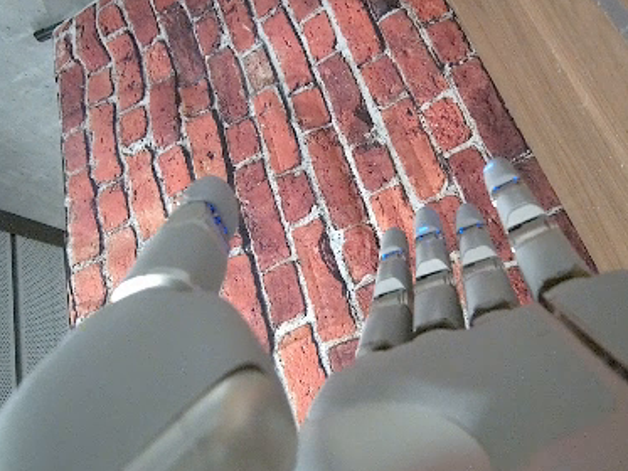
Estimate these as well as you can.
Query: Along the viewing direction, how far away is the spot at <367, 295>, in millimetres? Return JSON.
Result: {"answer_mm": 559}
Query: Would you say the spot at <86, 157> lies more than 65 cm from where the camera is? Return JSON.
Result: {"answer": true}
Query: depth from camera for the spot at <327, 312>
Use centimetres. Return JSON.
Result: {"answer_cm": 57.1}
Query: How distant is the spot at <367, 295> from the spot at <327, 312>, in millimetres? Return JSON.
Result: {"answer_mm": 66}
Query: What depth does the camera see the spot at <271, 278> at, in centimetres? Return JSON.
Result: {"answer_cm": 62.2}
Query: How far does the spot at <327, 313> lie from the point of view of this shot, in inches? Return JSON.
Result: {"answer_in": 22.5}
